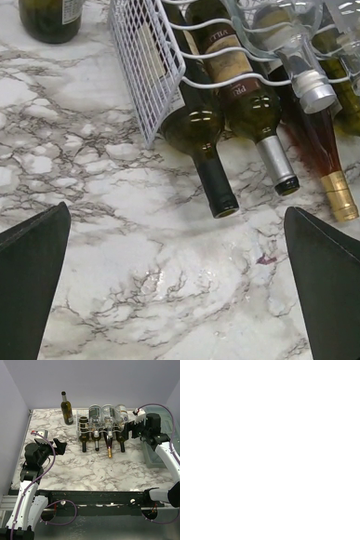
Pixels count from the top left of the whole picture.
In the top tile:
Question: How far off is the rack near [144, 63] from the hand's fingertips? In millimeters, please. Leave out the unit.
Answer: 288

